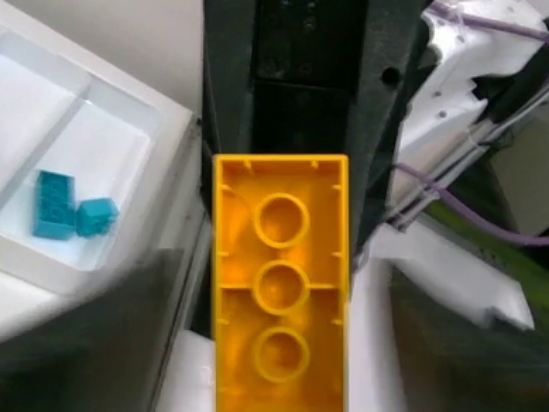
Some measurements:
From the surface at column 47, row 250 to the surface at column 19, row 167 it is 8.0cm.
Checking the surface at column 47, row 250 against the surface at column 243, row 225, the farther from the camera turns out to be the surface at column 47, row 250.
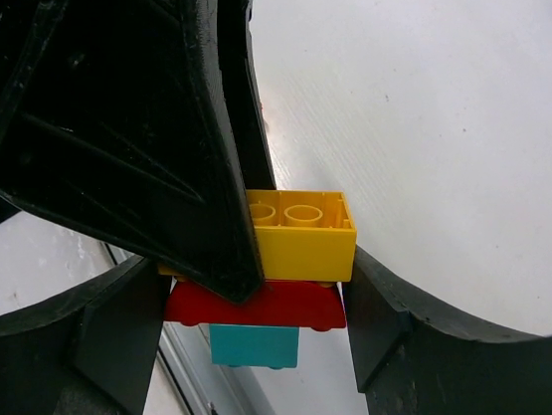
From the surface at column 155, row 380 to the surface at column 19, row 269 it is 16.8cm.
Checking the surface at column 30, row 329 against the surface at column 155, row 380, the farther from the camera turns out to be the surface at column 155, row 380.
